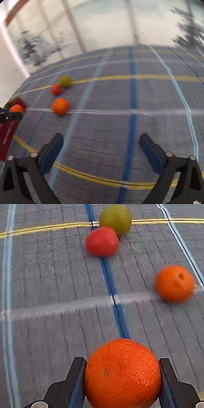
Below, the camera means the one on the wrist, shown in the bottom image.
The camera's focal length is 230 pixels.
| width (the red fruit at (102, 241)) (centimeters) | 4 |
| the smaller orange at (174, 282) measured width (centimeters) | 4 |
